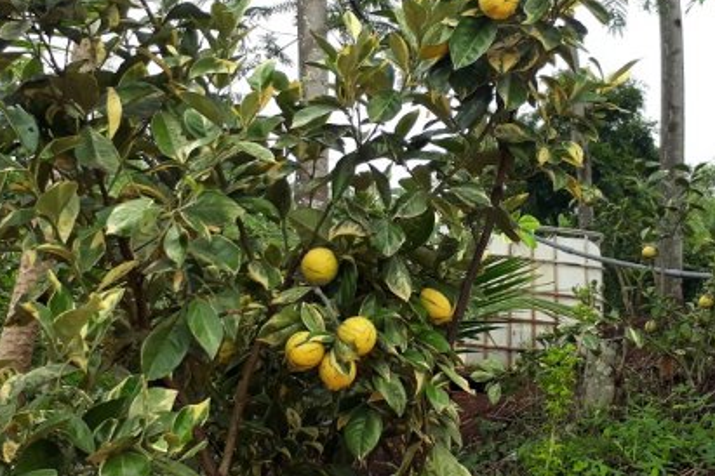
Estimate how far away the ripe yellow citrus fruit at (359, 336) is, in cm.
174.8
